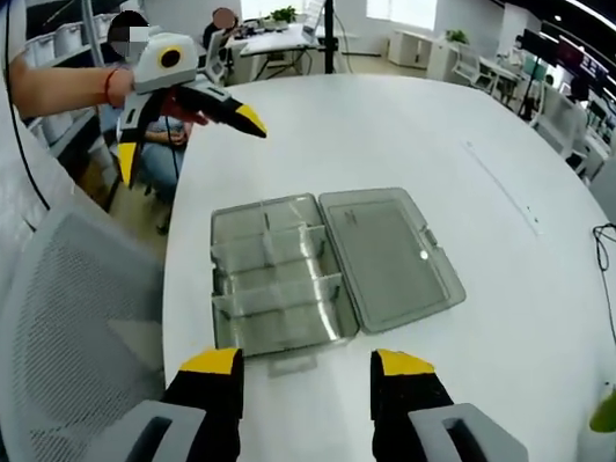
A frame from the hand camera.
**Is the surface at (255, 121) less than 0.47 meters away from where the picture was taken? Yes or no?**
Yes.

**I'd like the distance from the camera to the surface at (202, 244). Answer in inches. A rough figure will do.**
11 inches.

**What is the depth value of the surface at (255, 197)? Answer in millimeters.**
331 millimeters.

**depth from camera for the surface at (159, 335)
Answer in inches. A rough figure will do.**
9 inches.

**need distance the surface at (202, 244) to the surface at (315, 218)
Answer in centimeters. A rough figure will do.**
14 centimeters.

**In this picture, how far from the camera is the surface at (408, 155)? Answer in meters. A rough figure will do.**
0.40 meters.

